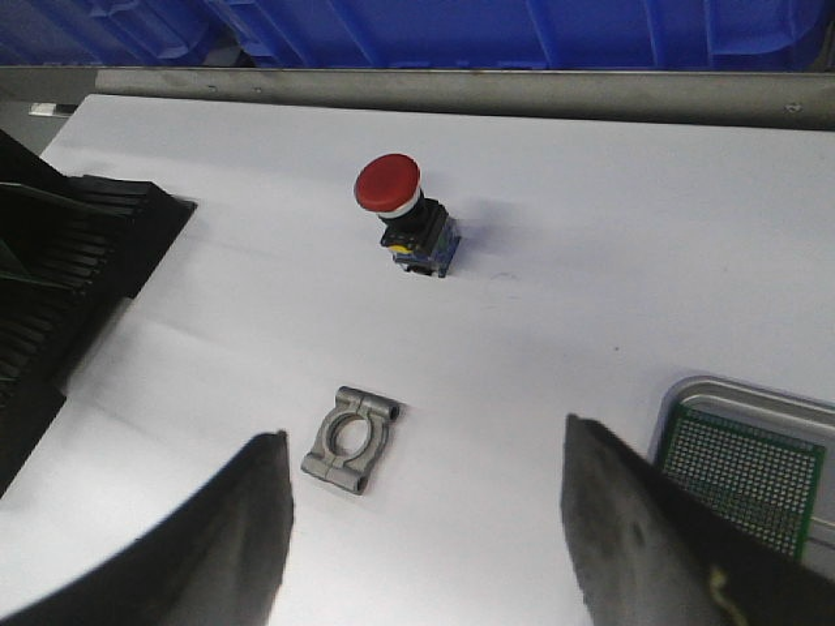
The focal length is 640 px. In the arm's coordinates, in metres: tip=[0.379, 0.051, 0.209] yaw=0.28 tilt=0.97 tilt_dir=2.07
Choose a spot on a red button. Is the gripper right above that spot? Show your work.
Red button: pixel (389, 179)
Where the gripper would land: (573, 619)
Gap right in the picture ≈ -0.059 m
Gap up in the picture ≈ 0.207 m
Picture right, in the arm's axes = (cos(yaw), sin(yaw)) = (cos(0.28), sin(0.28)) = (0.961, 0.276)
Picture up, in the arm's axes = (-sin(yaw), cos(yaw)) = (-0.276, 0.961)
Move = gap right × picture right + gap up × picture up = -0.059 × (0.961, 0.276) + 0.207 × (-0.276, 0.961) = (-0.114, 0.183) m
Target = tip + move = (0.379, 0.051) + (-0.114, 0.183) = (0.265, 0.234) m
Length of the move = √((-0.114)² + 0.183²) = 0.216 m
Lined up (within 0.02 m)? 0.216 ≥ 0.02, so no
